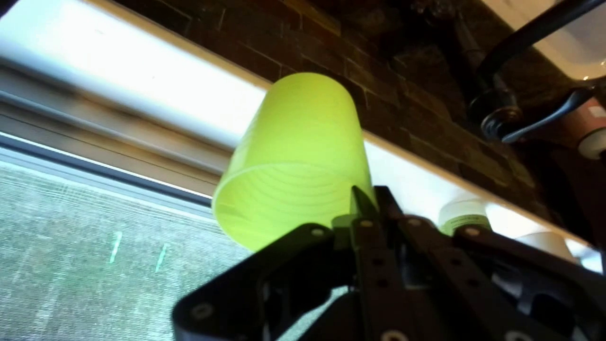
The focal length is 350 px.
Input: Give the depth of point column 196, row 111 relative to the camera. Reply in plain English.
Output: Relative to the camera, point column 196, row 111 sits at a depth of 31.7 cm.
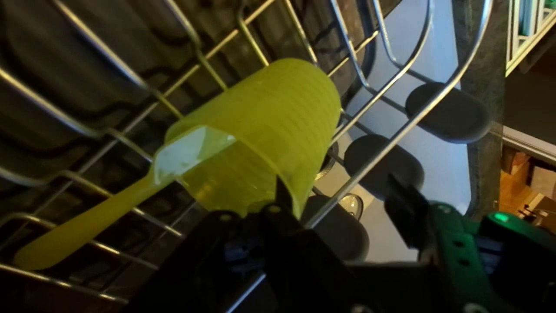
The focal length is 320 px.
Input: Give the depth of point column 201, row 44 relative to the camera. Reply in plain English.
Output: Relative to the camera, point column 201, row 44 sits at a depth of 19.7 cm.
